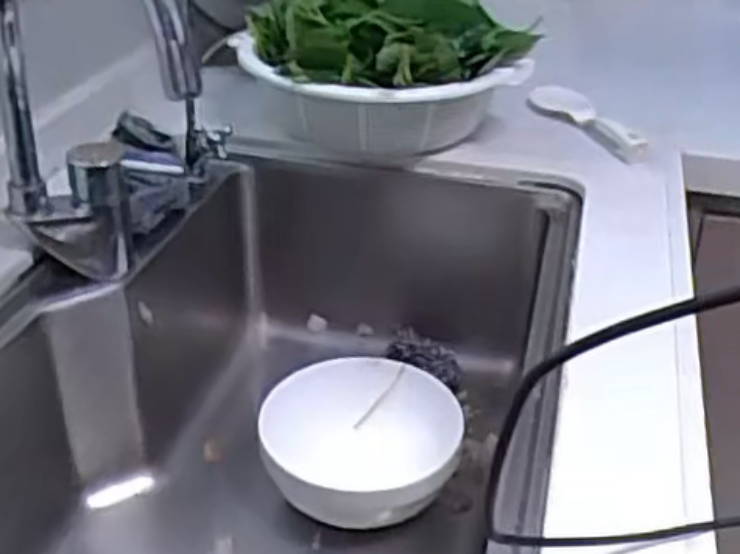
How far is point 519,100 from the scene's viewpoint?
43.05 inches

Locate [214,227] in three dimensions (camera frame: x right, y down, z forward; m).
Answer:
(-0.167, -0.053, 1.028)

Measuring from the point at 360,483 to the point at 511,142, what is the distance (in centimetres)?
38.5

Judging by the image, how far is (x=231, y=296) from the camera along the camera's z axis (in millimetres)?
1067

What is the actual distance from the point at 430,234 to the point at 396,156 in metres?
0.123

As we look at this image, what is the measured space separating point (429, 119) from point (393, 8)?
0.112 metres

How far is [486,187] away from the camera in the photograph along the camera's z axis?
0.979 m

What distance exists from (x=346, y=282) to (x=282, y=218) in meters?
0.118

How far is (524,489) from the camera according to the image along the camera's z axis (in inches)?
23.30

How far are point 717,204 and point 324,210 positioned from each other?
1.365ft

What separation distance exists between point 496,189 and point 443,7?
7.47 inches

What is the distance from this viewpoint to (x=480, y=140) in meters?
1.029

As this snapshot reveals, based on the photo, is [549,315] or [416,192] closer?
[549,315]

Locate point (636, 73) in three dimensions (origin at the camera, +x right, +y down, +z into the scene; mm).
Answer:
(426, -325, 1518)

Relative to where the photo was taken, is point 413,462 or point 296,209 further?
point 296,209

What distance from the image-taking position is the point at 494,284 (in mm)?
1087

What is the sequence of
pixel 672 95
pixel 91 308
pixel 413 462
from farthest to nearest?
1. pixel 672 95
2. pixel 413 462
3. pixel 91 308

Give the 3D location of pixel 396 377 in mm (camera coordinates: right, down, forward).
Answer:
(25, 96, 919)

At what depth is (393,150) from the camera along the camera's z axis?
3.127ft

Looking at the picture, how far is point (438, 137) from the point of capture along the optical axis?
0.948 m

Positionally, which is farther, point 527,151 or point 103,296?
point 527,151

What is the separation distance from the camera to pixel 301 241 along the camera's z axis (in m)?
1.066

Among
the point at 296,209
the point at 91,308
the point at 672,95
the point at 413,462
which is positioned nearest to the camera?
the point at 91,308
